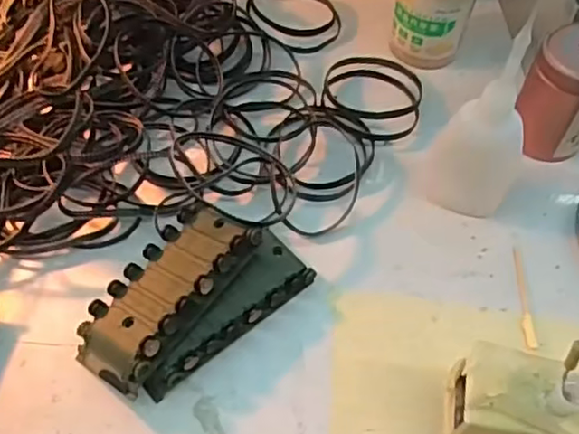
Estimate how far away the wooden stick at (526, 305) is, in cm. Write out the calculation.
Edge pixels: (513, 248), (532, 350)
Physical size ≈ 5.3 cm
Size in pixels = √((532 − 513)² + (350 − 248)²) = 104 px
Focal length ≈ 630 px
Distance = focal length × physical size ÷ size in pixels = 630 × 5.3 ÷ 104 = 32.1 cm
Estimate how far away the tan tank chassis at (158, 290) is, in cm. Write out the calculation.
Edge pixels: (224, 216), (92, 373)
Physical size ≈ 9.9 cm
Size in pixels = √((224 − 92)² + (373 − 216)²) = 205 px
Distance = focal length × physical size ÷ size in pixels = 630 × 9.9 ÷ 205 = 30.4 cm
